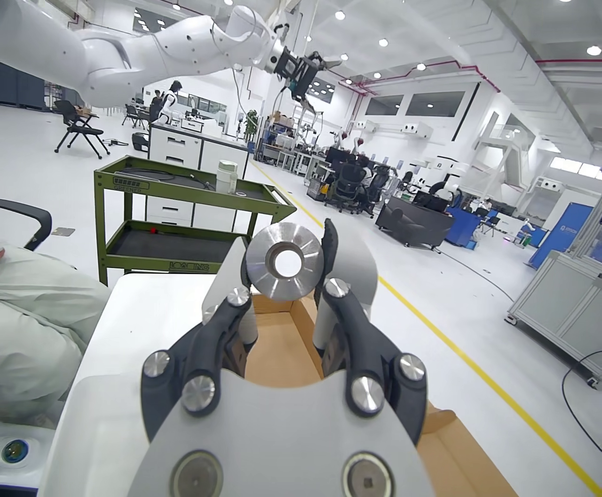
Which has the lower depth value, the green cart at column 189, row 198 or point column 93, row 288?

point column 93, row 288

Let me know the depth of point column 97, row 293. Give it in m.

0.62

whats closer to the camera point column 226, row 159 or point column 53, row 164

point column 226, row 159

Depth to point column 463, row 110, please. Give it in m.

5.34

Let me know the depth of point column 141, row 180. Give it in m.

0.75

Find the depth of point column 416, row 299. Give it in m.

2.13

